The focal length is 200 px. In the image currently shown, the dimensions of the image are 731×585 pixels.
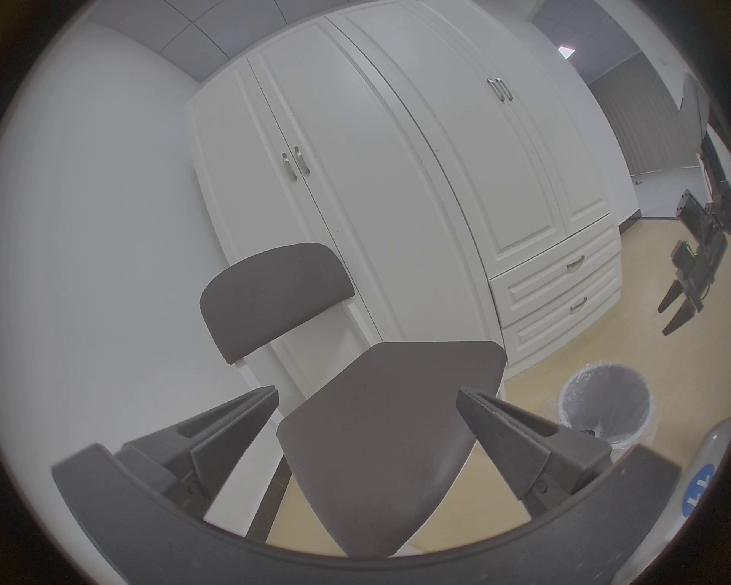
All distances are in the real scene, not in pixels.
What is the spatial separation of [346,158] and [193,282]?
776 mm

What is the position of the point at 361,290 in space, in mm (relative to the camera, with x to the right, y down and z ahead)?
(-13, -9, 625)

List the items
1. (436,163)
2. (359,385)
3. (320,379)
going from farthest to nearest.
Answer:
1. (320,379)
2. (436,163)
3. (359,385)

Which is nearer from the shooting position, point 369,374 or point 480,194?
point 369,374

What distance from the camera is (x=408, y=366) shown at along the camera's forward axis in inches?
15.37

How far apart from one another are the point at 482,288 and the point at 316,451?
628 millimetres

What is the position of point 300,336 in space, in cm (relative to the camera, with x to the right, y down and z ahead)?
(-23.2, 15.2, 67.3)

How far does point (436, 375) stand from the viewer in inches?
12.67

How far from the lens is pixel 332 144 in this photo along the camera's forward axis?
52.9 cm

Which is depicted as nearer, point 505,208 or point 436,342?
point 436,342

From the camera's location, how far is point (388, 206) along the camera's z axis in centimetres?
56.3

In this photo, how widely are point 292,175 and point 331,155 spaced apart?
0.454 ft

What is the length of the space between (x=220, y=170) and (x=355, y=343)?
0.82 metres

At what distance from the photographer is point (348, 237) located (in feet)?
1.94

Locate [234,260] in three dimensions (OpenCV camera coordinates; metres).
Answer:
(-0.479, -0.122, 0.639)

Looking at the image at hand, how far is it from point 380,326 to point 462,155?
2.017ft

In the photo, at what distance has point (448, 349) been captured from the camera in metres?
0.38

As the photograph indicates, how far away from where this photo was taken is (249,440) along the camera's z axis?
0.06 meters

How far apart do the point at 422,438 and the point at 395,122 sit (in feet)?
2.56

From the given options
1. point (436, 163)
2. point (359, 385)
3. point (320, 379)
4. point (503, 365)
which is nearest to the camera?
point (503, 365)

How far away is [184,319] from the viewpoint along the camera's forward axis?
1.895 ft

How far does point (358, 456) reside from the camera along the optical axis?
0.728ft

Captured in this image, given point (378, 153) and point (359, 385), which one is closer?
point (359, 385)
